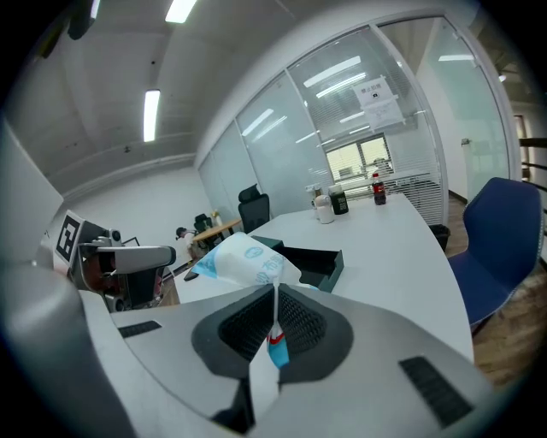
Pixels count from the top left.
Query: Please give distance of point (173, 201) from point (297, 217). (in m)
Result: around 3.51 m
Query: Distance, point (172, 186) to point (312, 148)? (in m)
Result: around 3.56 m
Query: In this image, which is closer: point (312, 148) or point (297, 217)?
Result: point (297, 217)
Query: farther from camera: point (207, 215) or point (302, 197)?
Result: point (207, 215)
